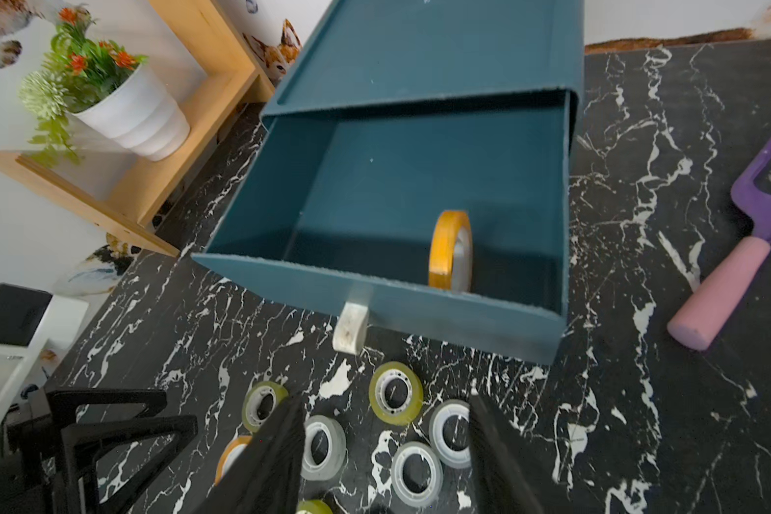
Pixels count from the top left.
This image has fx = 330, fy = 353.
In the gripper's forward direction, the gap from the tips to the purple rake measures 14 centimeters.
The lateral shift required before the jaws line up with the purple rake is 25 centimeters right.
